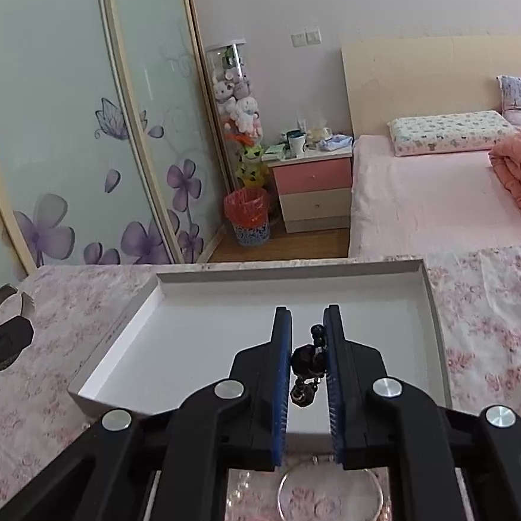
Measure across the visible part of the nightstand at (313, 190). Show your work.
Real size: about 46.5 cm
Edges: (309, 150), (317, 230)
Size in pixels = sqrt((317 - 309)^2 + (230 - 150)^2) = 80 px
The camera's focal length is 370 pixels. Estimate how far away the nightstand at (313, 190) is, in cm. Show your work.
Distance from the camera = focal length * real size / size in pixels = 370 * 46.5 / 80 = 215.1 cm
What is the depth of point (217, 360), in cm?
33.3
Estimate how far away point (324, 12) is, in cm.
193.4
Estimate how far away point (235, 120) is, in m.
2.097
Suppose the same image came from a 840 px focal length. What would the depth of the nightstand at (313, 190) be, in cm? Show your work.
Distance from the camera = focal length * real size / size in pixels = 840 * 46.5 / 80 = 488.2 cm
